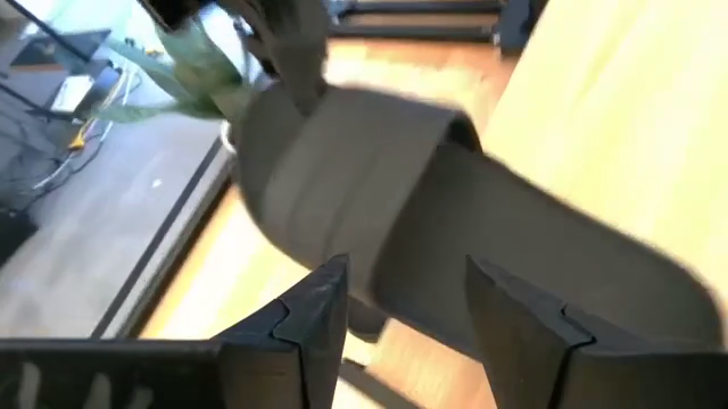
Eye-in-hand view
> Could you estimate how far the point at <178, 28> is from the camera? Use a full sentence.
The estimated depth of the point at <178, 28> from the camera is 24.4 cm.
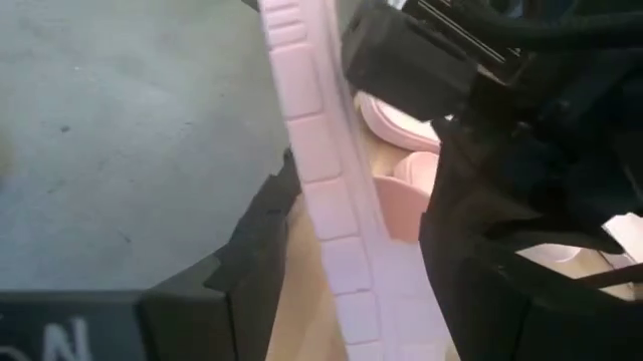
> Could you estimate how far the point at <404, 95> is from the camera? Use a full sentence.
The estimated depth of the point at <404, 95> from the camera is 9.3 cm.
